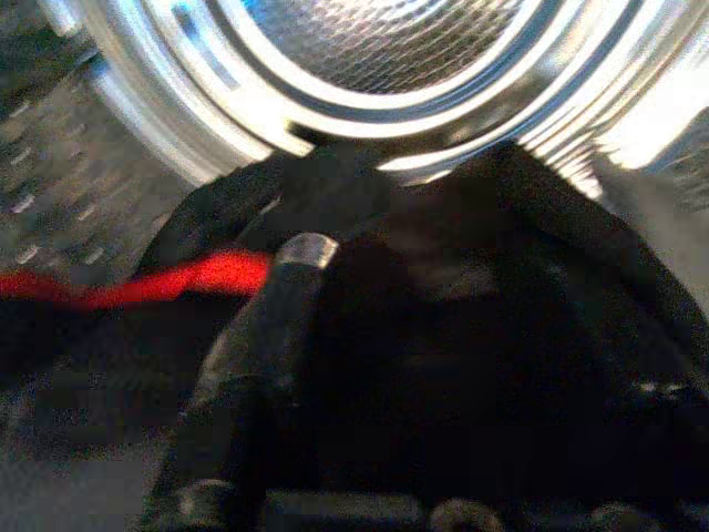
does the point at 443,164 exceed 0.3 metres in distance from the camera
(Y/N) Y
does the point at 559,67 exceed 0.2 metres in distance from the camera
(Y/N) Y
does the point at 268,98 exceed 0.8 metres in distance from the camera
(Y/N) N
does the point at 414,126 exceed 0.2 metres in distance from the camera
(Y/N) Y
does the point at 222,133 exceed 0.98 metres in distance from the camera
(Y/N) N
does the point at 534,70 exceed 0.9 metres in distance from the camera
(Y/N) N
